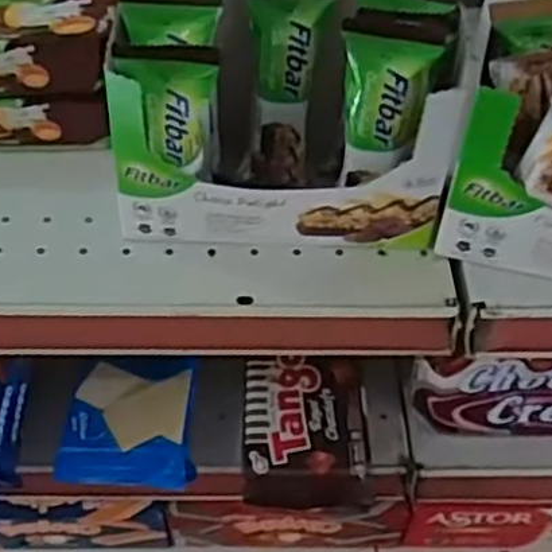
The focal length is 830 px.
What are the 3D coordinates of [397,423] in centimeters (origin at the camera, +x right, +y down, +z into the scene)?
(9.4, 11.4, 64.6)

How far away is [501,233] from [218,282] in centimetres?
15.9

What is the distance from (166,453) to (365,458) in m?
0.14

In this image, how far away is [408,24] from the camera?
0.40m

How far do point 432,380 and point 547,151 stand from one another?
24.9 centimetres

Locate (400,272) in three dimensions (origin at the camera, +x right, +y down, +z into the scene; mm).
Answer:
(73, -2, 486)

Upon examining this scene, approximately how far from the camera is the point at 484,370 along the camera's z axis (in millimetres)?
599

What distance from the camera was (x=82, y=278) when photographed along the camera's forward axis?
475 millimetres

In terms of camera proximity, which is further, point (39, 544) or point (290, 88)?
point (39, 544)

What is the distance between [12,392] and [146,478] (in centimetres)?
11.0

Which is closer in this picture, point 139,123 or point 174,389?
point 139,123

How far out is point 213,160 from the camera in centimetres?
50.1

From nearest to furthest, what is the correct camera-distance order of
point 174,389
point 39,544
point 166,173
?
point 166,173, point 174,389, point 39,544

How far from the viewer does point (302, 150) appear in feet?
1.60

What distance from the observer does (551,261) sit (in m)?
0.46

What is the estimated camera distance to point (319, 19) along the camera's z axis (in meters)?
0.44

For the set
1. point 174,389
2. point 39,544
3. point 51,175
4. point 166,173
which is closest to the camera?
point 166,173

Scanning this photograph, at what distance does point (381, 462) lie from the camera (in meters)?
0.62

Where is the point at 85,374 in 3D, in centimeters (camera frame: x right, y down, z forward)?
(-13.9, 7.2, 60.3)

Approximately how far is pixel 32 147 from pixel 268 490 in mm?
280

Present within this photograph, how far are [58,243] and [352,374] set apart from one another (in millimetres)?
247

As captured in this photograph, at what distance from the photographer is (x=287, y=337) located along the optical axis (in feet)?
1.56

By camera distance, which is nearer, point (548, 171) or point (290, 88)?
point (548, 171)
